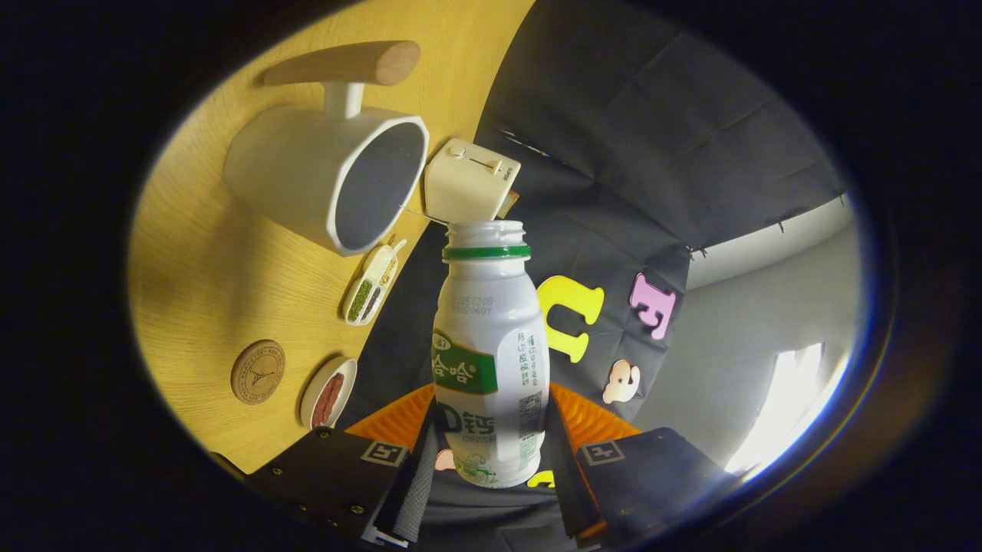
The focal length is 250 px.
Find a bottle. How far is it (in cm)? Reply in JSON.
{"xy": [489, 353], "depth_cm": 9.4}
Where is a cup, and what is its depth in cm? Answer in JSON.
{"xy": [322, 169], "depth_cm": 6.7}
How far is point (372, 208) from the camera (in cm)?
12.3
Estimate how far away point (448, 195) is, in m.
0.452
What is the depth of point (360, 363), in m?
0.693
